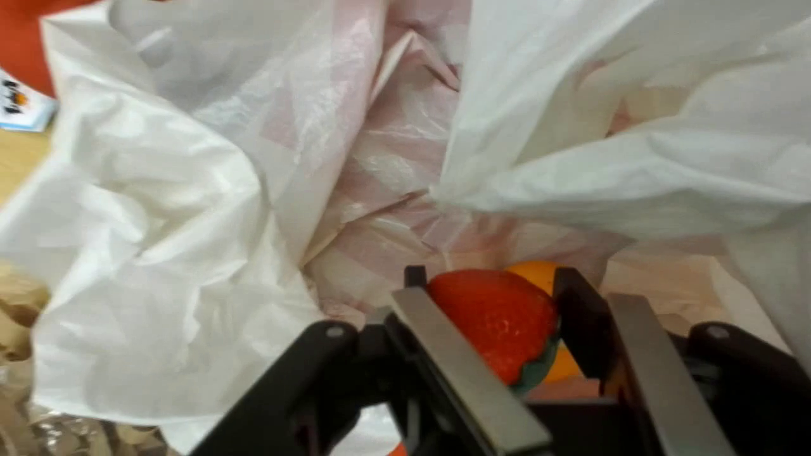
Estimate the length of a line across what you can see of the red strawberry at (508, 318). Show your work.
Actual size ≈ 3.5 cm
Edges: (467, 270), (539, 355)
Size in pixels = √((539 − 467)² + (355 − 270)²) = 111 px
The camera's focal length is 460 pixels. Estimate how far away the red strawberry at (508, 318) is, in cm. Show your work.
Depth = focal length × actual size / size in pixels = 460 × 3.5 / 111 = 14.5 cm
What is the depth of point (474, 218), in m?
0.30
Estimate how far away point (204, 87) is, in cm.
23.2
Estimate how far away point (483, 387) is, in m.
0.09
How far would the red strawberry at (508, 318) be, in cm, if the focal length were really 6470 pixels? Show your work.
Depth = focal length × actual size / size in pixels = 6470 × 3.5 / 111 = 204.0 cm
